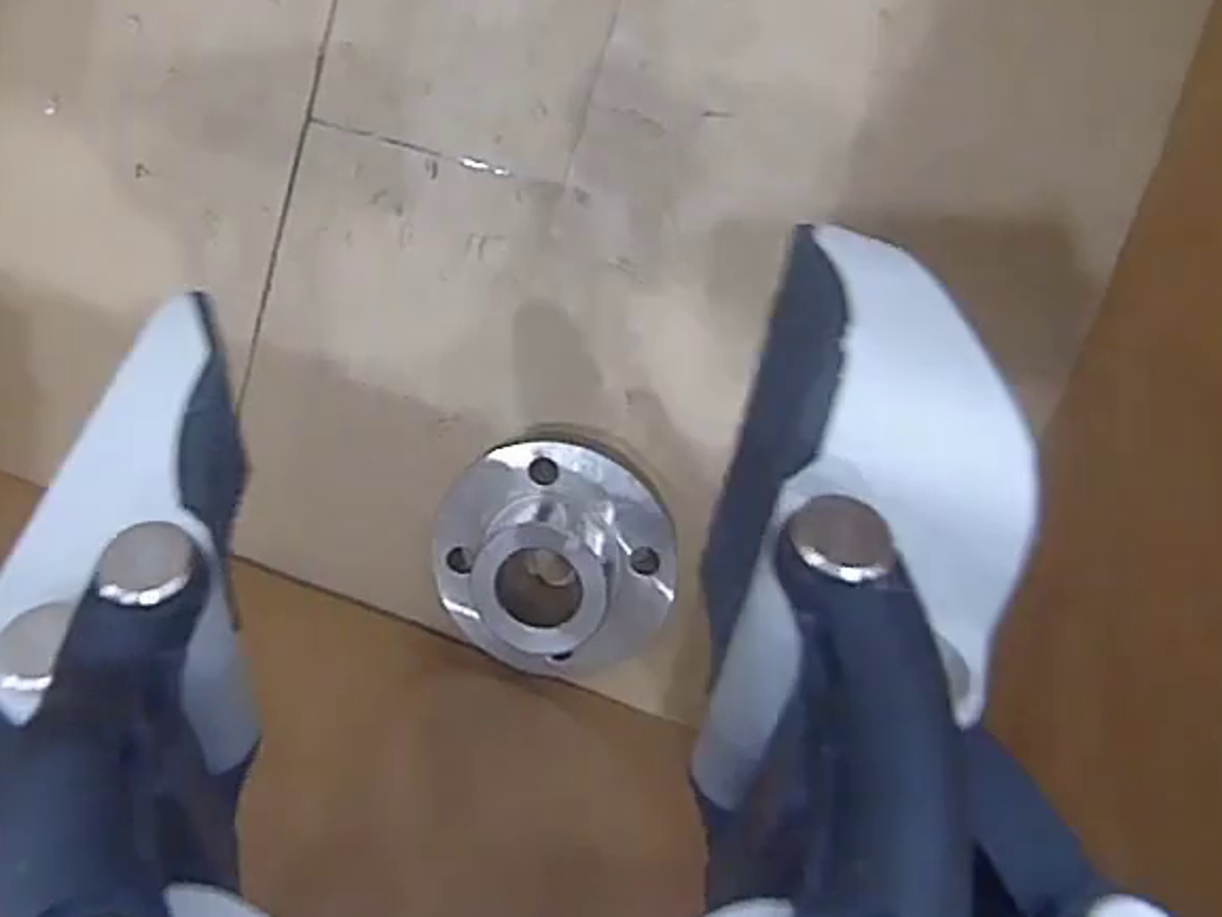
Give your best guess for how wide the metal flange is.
The metal flange has a width of 0.056 m.
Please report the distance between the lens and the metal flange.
In camera coordinates, the metal flange has a depth of 0.238 m.
